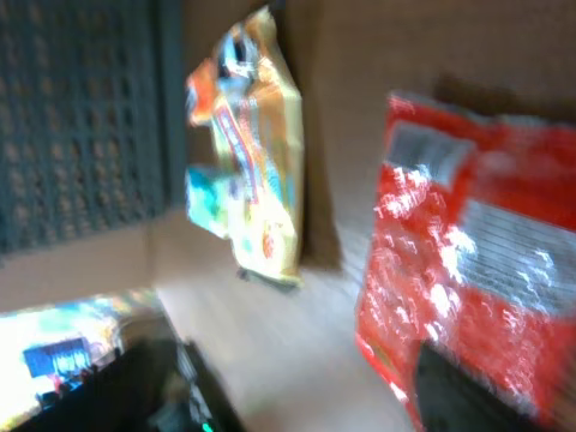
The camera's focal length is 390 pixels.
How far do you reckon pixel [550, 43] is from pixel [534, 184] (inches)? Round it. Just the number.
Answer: 2
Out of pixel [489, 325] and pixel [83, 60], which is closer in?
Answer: pixel [489, 325]
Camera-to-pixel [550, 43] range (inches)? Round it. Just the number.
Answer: 6
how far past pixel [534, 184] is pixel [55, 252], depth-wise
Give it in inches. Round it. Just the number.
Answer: 29
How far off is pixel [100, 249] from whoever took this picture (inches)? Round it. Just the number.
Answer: 37
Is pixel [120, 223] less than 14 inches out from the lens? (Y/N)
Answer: N
